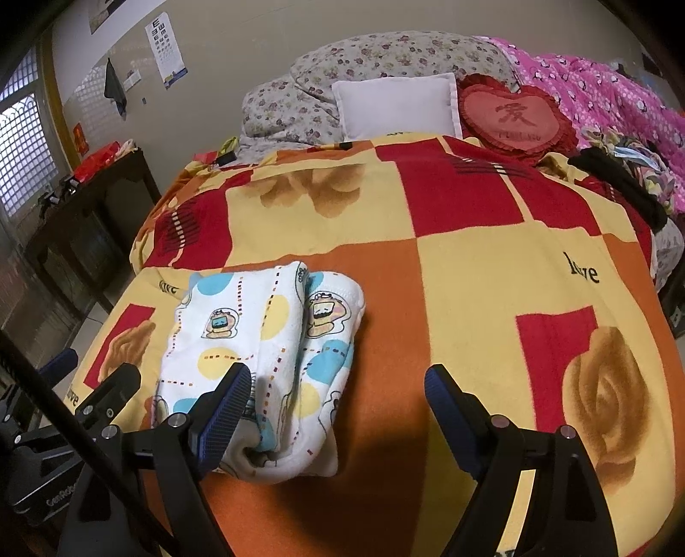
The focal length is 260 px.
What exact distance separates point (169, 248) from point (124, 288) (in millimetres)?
1592

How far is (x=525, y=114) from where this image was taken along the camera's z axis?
503mm

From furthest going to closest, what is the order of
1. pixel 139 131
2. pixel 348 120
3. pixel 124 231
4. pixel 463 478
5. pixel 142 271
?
pixel 124 231 > pixel 139 131 > pixel 348 120 > pixel 142 271 > pixel 463 478

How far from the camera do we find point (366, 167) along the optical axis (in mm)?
298

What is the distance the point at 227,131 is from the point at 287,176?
4.063ft

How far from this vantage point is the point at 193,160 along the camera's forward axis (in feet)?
3.598

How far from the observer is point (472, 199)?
0.252 meters

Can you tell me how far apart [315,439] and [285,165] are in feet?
1.621

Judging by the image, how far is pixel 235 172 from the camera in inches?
25.23

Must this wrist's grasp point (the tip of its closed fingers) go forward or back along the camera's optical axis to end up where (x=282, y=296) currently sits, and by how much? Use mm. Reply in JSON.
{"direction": "forward", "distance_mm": 32}

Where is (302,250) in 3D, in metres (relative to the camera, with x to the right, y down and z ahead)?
(-0.041, -0.053, 0.306)

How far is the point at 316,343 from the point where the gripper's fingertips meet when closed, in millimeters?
33

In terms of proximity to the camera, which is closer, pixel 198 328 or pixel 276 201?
pixel 198 328

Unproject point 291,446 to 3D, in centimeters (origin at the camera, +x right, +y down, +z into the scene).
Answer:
(-2.2, 7.2, 10.9)

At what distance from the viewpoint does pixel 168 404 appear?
0.128 metres

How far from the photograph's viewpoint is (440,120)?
0.614 metres

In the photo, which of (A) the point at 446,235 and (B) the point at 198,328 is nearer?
(B) the point at 198,328

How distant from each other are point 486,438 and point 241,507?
0.171 m

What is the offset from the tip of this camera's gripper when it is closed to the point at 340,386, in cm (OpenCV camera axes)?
(0.0, 1.3, 0.8)

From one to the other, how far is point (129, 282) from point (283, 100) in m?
1.625

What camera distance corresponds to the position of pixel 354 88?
0.654 m

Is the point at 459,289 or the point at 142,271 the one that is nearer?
the point at 459,289

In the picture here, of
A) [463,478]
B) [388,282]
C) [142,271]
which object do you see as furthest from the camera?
[142,271]

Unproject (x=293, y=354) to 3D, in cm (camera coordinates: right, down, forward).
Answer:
(-2.5, 3.3, 14.5)

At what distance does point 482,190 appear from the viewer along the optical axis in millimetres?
251

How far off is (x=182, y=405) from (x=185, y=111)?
163.2cm

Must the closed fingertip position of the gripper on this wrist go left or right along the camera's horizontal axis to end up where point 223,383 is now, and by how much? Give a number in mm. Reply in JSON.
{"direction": "left", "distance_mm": 45}
